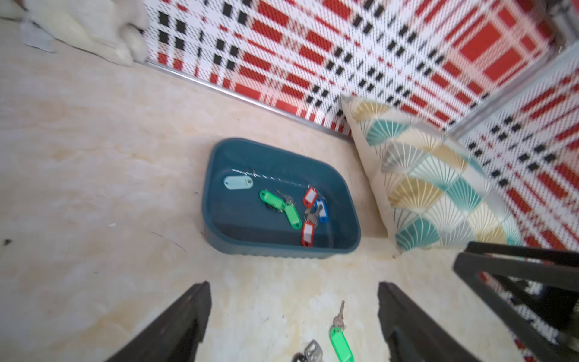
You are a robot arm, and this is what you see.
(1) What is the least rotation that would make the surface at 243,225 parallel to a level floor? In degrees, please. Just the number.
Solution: 1
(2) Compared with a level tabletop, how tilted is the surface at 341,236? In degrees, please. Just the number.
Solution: 85
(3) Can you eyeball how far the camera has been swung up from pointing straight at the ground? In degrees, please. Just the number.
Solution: 46
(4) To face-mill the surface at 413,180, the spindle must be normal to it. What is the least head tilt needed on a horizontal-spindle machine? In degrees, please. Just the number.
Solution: 47
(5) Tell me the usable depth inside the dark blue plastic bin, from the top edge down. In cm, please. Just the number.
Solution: 6.4
